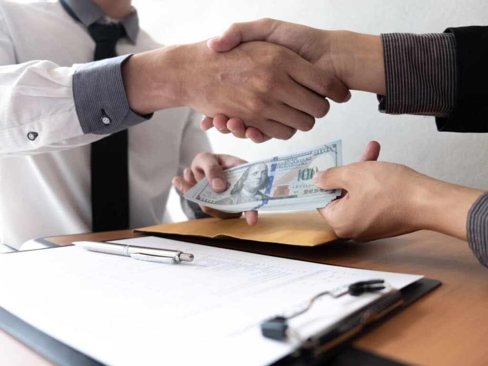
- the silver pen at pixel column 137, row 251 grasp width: 1.2 cm
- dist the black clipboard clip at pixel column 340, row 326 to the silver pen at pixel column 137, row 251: 24.5 cm
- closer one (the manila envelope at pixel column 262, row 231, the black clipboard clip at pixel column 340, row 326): the black clipboard clip
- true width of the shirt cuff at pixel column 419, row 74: 7.9 cm
